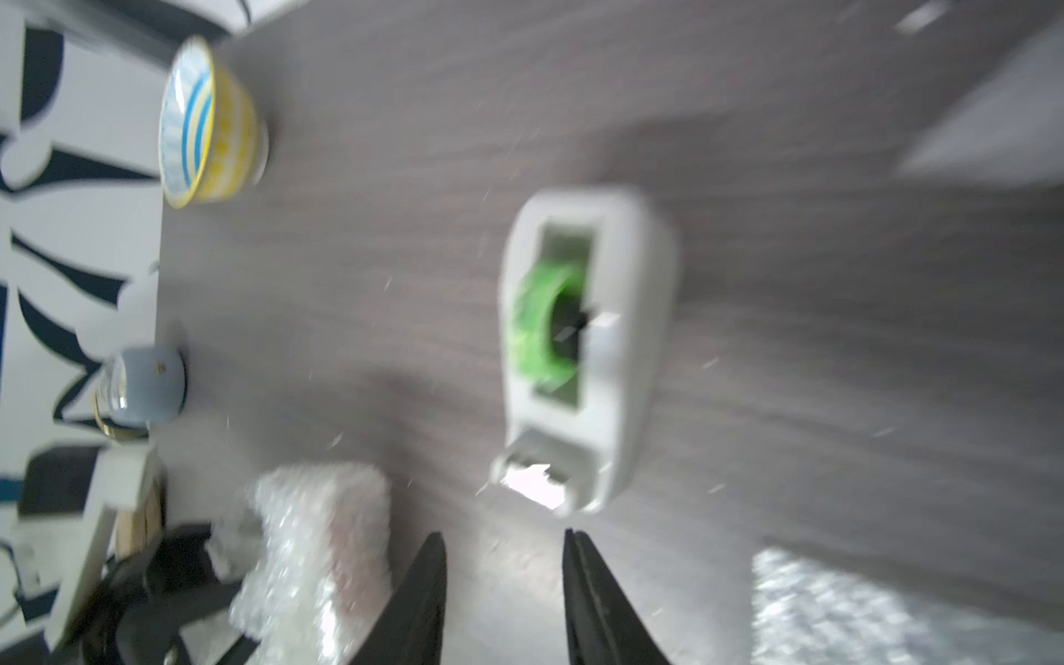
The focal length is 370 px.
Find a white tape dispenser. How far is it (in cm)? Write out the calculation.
Position in the image: (587, 346)
Edge pixels: (549, 509), (605, 186)
Size in pixels = sqrt((605 - 549)^2 + (509 - 186)^2) = 328 px
Physical size ≈ 11.3 cm
Depth = focal length * physical size / size in pixels = 370 * 11.3 / 328 = 12.7 cm
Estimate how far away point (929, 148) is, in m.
0.117
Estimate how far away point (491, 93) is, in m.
0.215
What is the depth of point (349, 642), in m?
0.184
